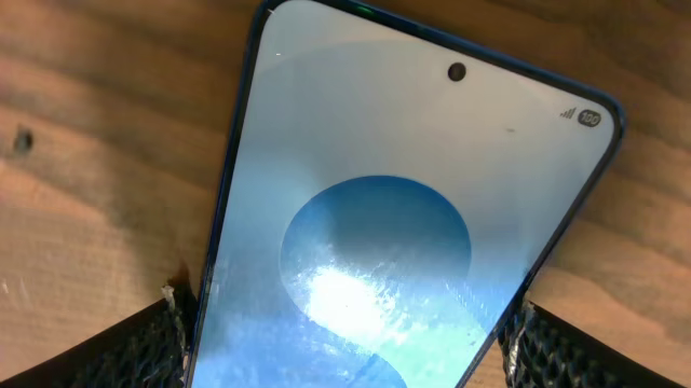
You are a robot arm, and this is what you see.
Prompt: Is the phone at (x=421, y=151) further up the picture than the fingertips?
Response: yes

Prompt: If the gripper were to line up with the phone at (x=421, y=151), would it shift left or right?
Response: right

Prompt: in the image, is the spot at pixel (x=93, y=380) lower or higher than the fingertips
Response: lower

